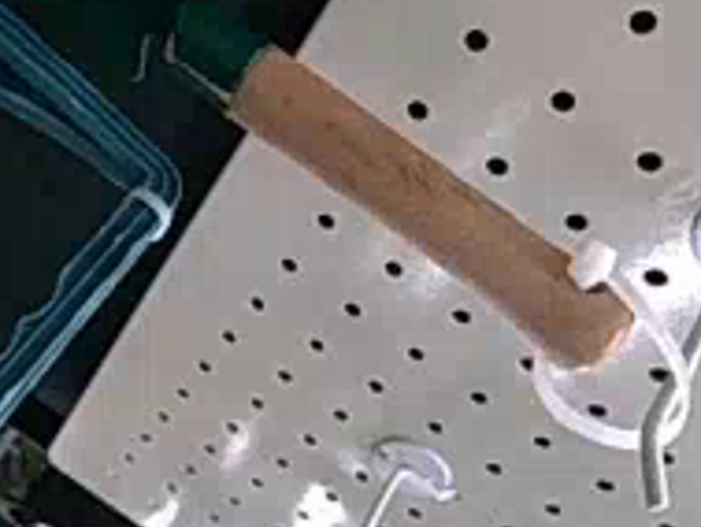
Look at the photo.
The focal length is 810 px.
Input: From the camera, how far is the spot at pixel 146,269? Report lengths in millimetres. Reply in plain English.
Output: Maybe 343 mm.
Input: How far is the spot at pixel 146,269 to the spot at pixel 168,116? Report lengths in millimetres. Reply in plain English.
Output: Close to 83 mm.
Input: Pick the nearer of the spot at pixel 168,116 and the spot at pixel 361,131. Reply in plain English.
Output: It's the spot at pixel 361,131.
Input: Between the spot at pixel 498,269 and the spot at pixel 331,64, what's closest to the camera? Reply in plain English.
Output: Looks like the spot at pixel 498,269.
